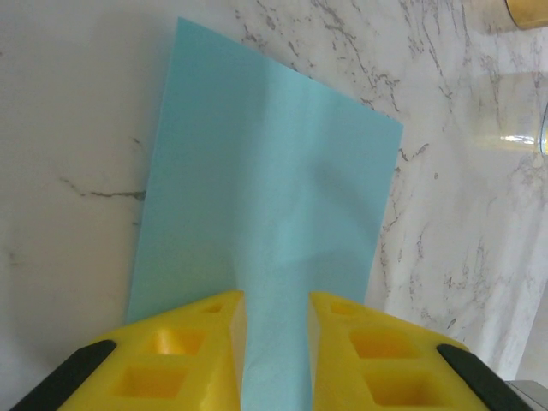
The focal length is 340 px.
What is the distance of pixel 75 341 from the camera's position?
0.218 feet

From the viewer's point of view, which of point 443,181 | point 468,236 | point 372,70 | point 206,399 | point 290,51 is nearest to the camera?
point 206,399

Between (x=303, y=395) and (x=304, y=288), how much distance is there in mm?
48

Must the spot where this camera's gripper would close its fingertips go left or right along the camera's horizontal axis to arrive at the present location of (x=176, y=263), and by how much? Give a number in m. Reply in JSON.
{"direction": "left", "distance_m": 0.023}

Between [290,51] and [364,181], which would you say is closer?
[290,51]

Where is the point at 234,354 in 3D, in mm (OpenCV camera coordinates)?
(-9, 36, 80)

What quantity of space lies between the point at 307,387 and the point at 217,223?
8.5cm

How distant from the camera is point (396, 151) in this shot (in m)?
0.13

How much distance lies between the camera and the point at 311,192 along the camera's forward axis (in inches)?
4.07

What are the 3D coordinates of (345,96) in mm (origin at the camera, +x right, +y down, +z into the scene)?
(23, -34, 104)

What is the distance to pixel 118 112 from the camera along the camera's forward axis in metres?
0.06

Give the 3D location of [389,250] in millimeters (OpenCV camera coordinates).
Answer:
(51, 20, 146)

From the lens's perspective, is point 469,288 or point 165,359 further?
point 469,288

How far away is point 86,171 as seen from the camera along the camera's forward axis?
2.41 inches

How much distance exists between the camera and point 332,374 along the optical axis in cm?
6.2

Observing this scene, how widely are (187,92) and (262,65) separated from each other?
0.02 metres

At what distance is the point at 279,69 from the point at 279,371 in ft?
0.31

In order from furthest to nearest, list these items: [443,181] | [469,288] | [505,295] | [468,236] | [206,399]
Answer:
[505,295]
[469,288]
[468,236]
[443,181]
[206,399]

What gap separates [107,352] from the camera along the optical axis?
0.197 ft

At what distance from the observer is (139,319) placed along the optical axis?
2.92 inches

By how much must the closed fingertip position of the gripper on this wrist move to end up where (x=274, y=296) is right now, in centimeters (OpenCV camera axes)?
(0.0, -0.1, 0.8)

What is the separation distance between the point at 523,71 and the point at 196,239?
0.813ft

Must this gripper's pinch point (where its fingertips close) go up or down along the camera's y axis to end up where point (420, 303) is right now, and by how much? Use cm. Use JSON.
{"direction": "down", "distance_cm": 2.5}

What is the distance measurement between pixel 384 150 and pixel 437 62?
48 millimetres

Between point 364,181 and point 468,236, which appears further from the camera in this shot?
point 468,236

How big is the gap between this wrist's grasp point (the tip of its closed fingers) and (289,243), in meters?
0.02

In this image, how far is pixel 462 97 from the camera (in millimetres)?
163
